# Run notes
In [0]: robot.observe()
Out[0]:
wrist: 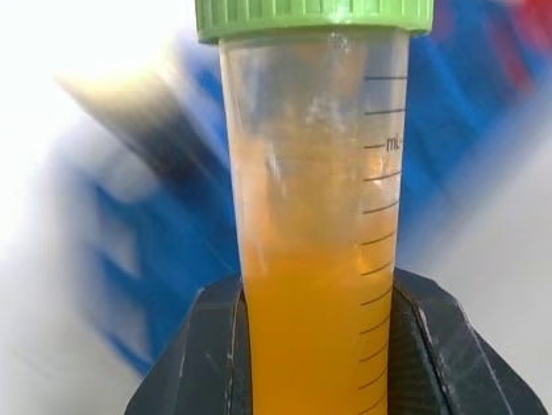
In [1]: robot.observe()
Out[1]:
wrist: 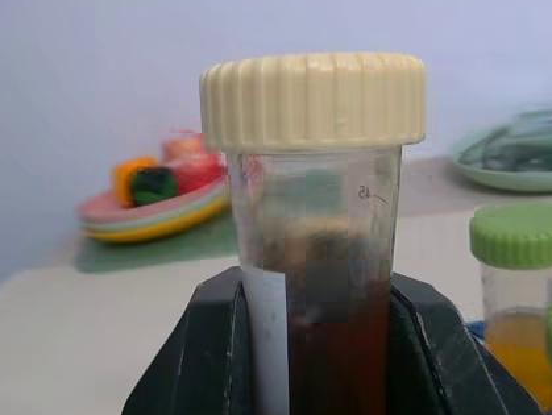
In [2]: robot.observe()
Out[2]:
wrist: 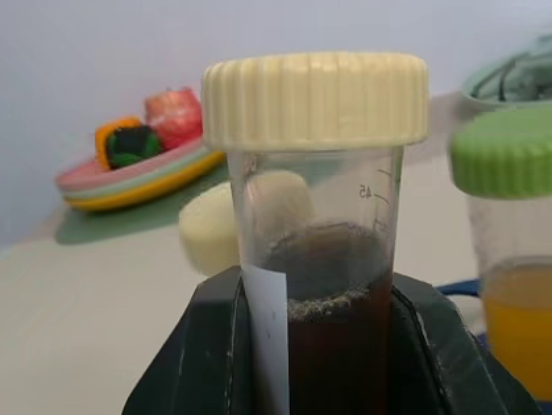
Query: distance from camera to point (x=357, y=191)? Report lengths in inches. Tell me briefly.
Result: Point (x=357, y=191) lies at roughly 2.8 inches from the camera.
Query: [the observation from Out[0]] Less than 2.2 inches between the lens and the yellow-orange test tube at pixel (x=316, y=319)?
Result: no
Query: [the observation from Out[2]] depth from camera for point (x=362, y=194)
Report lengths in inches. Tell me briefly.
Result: The distance between the lens and point (x=362, y=194) is 2.8 inches.
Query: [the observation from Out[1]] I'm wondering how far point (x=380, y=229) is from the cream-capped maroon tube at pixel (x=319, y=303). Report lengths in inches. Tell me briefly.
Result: The cream-capped maroon tube at pixel (x=319, y=303) and point (x=380, y=229) sit about 0.5 inches from each other.
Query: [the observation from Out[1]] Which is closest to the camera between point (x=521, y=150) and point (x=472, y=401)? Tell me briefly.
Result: Between point (x=521, y=150) and point (x=472, y=401), the one that comes first in depth is point (x=472, y=401).
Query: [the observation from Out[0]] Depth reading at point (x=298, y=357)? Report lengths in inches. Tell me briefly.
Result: Relative to the camera, point (x=298, y=357) sits at a depth of 3.1 inches.
